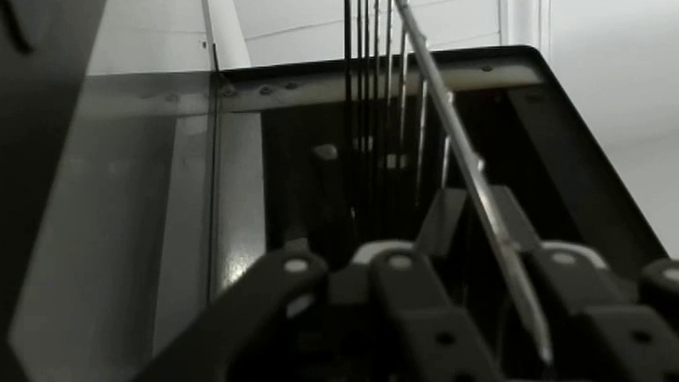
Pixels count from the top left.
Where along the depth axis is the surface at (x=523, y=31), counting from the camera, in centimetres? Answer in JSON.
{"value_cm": 118.0}
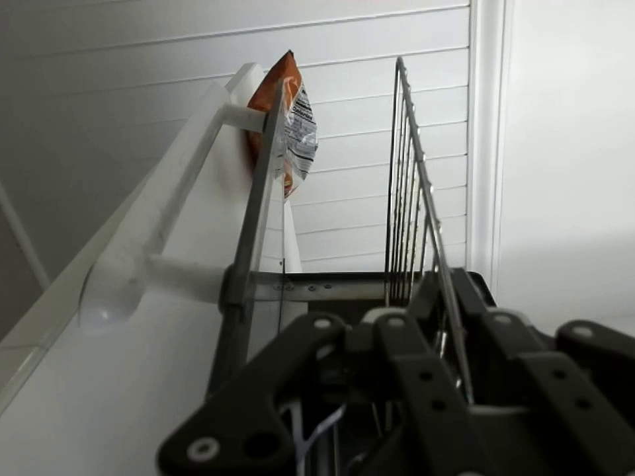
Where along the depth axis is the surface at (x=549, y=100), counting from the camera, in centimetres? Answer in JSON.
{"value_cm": 107.3}
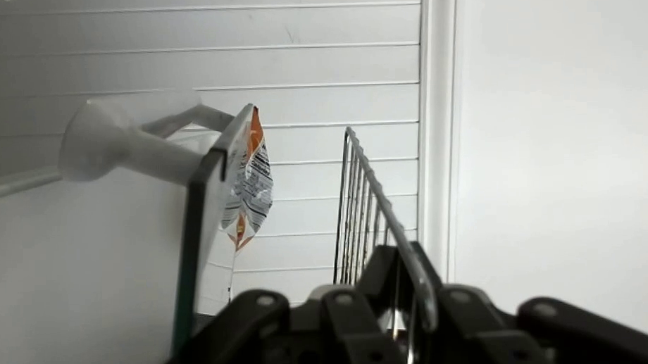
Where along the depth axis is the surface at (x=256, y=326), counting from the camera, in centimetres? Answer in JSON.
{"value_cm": 11.0}
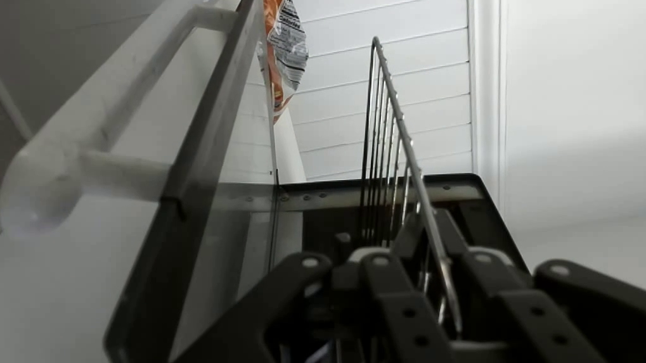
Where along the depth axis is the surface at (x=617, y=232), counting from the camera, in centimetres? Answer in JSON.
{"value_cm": 127.6}
